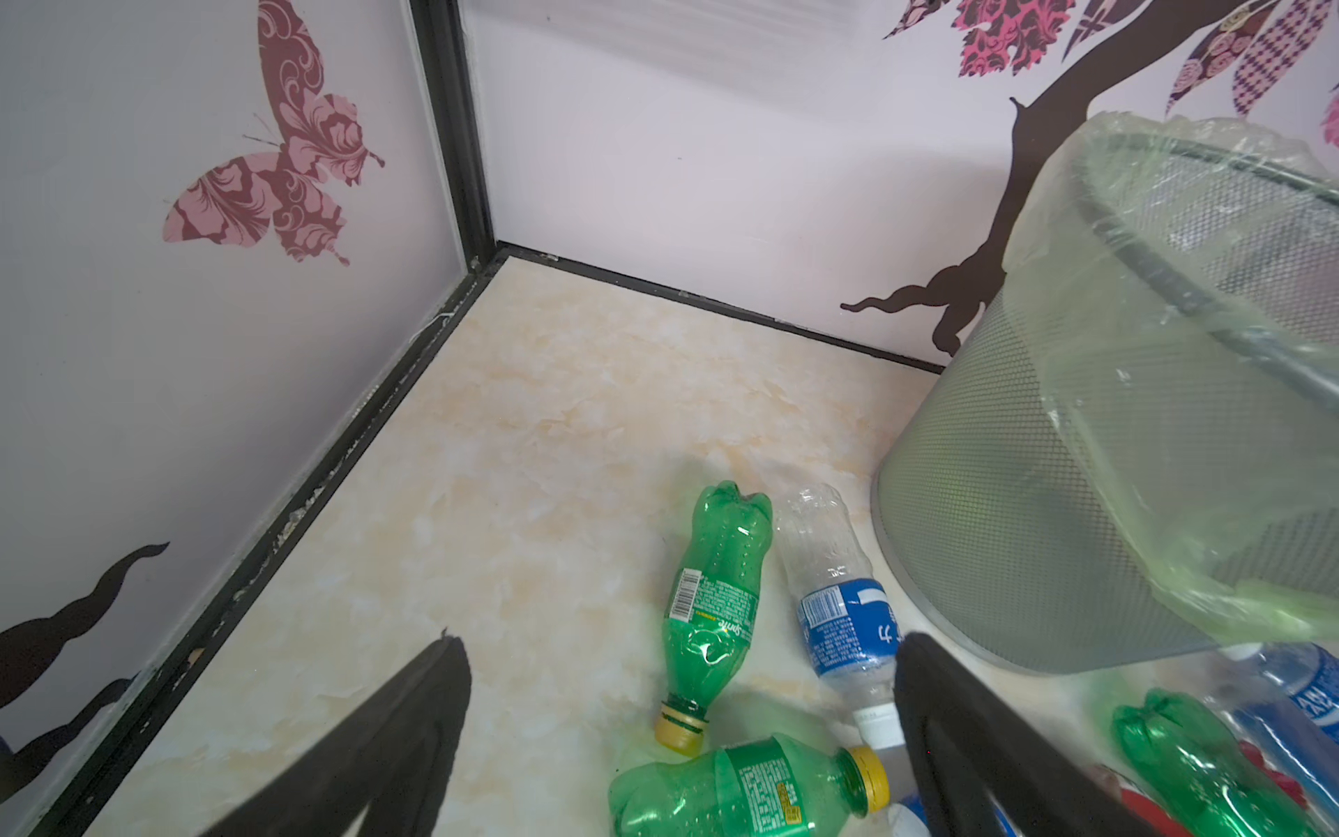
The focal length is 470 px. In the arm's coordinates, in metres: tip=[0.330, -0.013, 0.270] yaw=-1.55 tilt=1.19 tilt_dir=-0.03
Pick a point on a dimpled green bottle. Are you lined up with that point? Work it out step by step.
Dimpled green bottle: pixel (764, 789)
Going straight down, the gripper lands at: (620, 778)
Error right in the picture ~ 0.077 m
Error up in the picture ~ -0.006 m
Picture right, in the arm's axes = (cos(yaw), sin(yaw)) = (cos(-1.55), sin(-1.55)) = (0.021, -1.000)
Picture up, in the arm's axes = (-sin(yaw), cos(yaw)) = (1.000, 0.021)
Move = error right * picture right + error up * picture up = 0.077 * (0.021, -1.000) + (-0.006) * (1.000, 0.021) = (-0.004, -0.077) m
Goal = tip + move = (0.330, -0.013) + (-0.004, -0.077) = (0.326, -0.090) m
Length of the move = sqrt((-0.004)**2 + (-0.077)**2) = 0.077 m
Lined up (within 0.02 m)? 0.077 >= 0.02, so no
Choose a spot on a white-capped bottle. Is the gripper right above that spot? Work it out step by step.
White-capped bottle: pixel (844, 612)
Going straight down, the gripper lands at: (620, 778)
Error right in the picture ~ 0.143 m
Error up in the picture ~ 0.081 m
Picture right, in the arm's axes = (cos(yaw), sin(yaw)) = (cos(-1.55), sin(-1.55)) = (0.021, -1.000)
Picture up, in the arm's axes = (-sin(yaw), cos(yaw)) = (1.000, 0.021)
Move = error right * picture right + error up * picture up = 0.143 * (0.021, -1.000) + 0.081 * (1.000, 0.021) = (0.084, -0.141) m
Goal = tip + move = (0.330, -0.013) + (0.084, -0.141) = (0.414, -0.154) m
Length of the move = sqrt(0.084**2 + (-0.141)**2) = 0.164 m
Lined up (within 0.02 m)? 0.164 >= 0.02, so no
